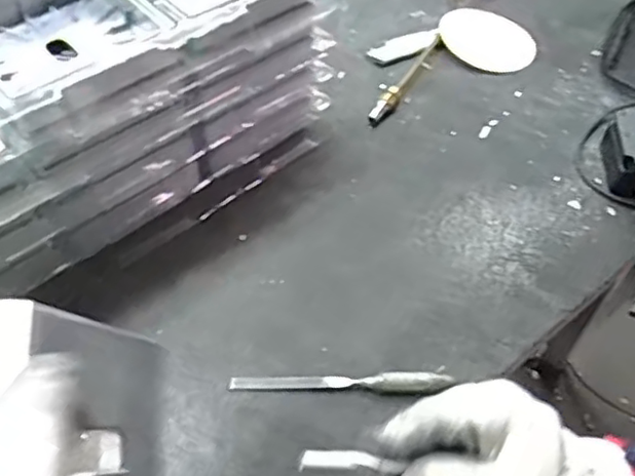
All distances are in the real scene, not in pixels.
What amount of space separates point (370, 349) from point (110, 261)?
0.248 meters

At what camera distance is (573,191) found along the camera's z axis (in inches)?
27.42

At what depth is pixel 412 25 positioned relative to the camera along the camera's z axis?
36.70 inches

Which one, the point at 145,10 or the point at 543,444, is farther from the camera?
the point at 145,10

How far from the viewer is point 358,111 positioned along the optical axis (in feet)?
2.543

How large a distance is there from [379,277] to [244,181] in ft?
0.552

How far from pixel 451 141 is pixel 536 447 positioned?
409 millimetres

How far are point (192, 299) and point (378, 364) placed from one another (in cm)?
17.2

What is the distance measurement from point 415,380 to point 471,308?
3.90 inches

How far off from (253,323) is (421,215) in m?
0.206

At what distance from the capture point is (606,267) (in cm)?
63.7

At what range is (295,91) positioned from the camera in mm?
654

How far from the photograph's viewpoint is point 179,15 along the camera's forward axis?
0.525 metres

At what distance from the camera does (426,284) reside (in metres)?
0.611

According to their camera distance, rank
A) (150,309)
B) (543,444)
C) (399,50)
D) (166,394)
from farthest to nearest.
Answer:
(399,50)
(150,309)
(166,394)
(543,444)

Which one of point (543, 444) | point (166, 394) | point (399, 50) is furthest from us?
point (399, 50)

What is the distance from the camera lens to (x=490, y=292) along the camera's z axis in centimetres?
60.8

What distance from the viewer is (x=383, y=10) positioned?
0.927m

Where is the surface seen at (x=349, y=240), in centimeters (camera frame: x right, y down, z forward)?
(3.1, 0.2, 64.0)

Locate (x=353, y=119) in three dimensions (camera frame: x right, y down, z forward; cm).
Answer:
(4.2, -13.5, 76.4)

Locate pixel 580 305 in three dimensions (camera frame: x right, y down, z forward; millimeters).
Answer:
(239, 61, 611)

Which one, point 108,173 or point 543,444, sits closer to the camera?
point 543,444

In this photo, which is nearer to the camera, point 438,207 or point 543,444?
point 543,444
